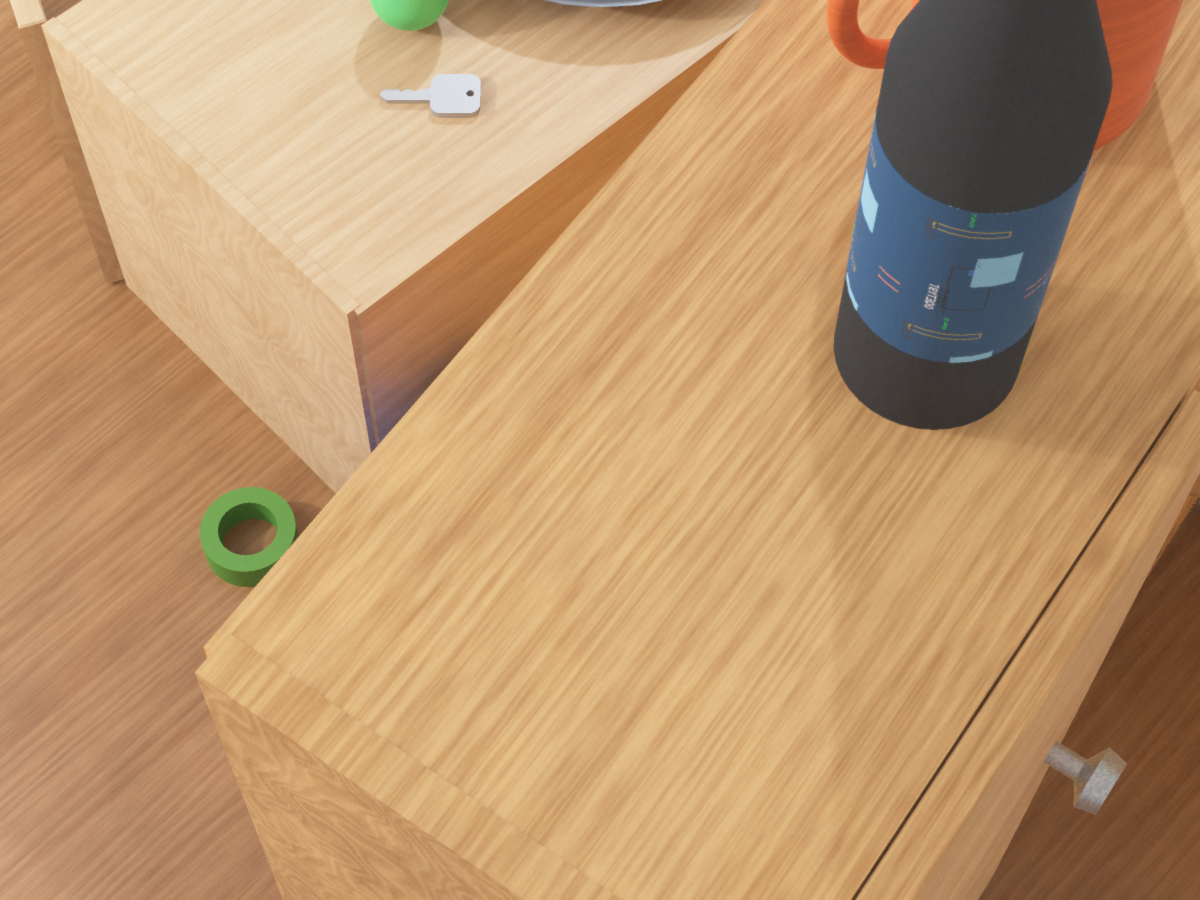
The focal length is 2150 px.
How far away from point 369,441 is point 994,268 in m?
0.530

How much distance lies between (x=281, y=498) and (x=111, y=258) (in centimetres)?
18.7

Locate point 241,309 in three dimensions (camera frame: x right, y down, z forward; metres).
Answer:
(-0.184, -0.072, 1.101)

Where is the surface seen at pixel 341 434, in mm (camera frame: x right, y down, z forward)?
(-133, -8, 1105)

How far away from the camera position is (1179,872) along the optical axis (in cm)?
108.3

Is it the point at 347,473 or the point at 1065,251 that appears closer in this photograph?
the point at 1065,251

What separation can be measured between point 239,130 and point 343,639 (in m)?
0.451

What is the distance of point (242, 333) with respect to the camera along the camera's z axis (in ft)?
3.702

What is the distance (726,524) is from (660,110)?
441mm

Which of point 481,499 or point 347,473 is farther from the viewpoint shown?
point 347,473

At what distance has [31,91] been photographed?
1326mm

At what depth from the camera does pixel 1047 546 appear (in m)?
0.654

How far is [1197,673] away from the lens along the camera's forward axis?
1137mm

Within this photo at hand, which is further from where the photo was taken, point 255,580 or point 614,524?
point 255,580

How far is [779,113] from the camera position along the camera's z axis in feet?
2.417

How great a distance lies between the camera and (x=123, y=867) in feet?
3.544

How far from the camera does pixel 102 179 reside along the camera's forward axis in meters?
1.149
